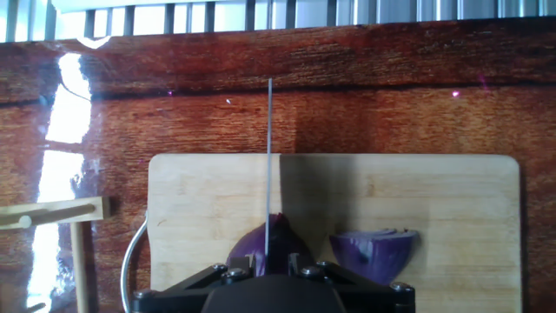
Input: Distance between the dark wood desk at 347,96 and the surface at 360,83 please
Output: 1.7 centimeters
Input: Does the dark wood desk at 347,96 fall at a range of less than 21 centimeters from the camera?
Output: No
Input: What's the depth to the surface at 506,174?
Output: 35.1 centimeters
